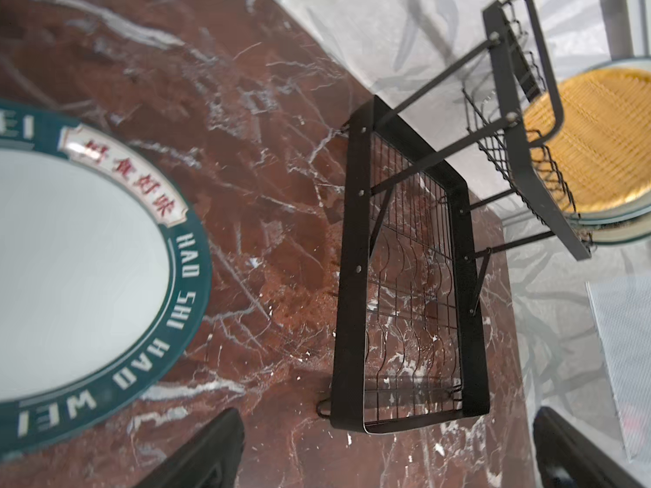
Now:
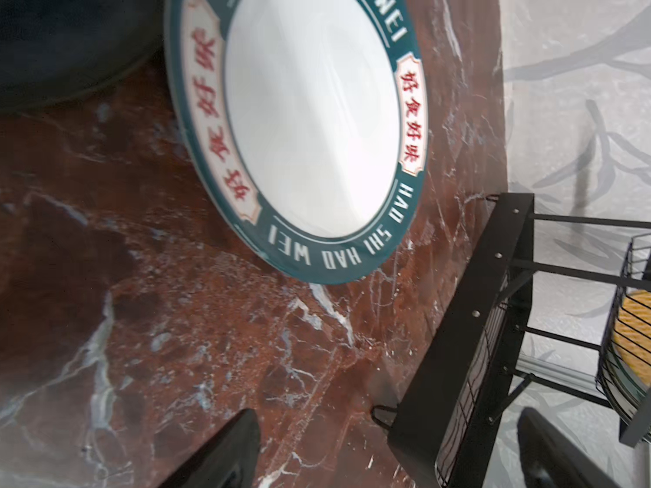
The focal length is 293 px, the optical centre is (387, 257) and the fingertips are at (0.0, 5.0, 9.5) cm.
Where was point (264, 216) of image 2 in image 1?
[1, 418]
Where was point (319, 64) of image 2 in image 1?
out of view
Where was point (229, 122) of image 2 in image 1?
out of view
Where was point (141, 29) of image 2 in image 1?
out of view
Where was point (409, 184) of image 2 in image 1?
[185, 232]
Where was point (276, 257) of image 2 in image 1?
[43, 437]
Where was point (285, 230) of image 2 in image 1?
[44, 403]
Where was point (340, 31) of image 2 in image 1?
out of view
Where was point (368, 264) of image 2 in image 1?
[181, 341]
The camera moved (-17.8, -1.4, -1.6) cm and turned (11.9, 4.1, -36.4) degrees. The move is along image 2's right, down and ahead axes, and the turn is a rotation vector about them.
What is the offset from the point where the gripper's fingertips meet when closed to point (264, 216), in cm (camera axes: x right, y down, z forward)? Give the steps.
Same point in image 1: (1, 418)
Lens distortion: small
Corrected for the turn = (1, 418) rotated by (-11.9, -4.1, 36.4) degrees = (-129, 194)
Parallax in x = -129 - 264 = -393 px
Pixels from centre = -129 - 387 = -516 px
Depth = (focal length · move right - pixels from centre · move ahead) / parallax = (293 · (-17.8) - (-516) · (-1.6)) / (-393) = (-5215.4 - 825.6) / (-393) = -6041 / (-393) = 15.4 cm
Right of the camera = (x - centre x) · depth / focal length = (264 - 387) · 15.4 / 293 = -6.5 cm
Down from the camera = (y - centre y) · depth / focal length = (216 - 257) · 15.4 / 293 = -2.2 cm
Offset = (right, down, depth) - fingertips = (-6.5, -2.2, 15.4) - (0.0, 5.0, 9.5) = (-6.5, -7.2, 5.9) cm
Would the fingertips close on that exact spot? no
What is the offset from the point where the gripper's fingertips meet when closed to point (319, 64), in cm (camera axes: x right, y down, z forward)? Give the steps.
Same point in image 1: out of view, so can't triangulate
Depth ≈ 18.1 cm
Right of the camera ≈ -4.2 cm
Down from the camera ≈ -11.3 cm
Offset = (right, down, depth) - fingertips = (-4.2, -11.3, 18.1) - (0.0, 5.0, 9.5) = (-4.2, -16.3, 8.6) cm
Would the fingertips close on that exact spot? no
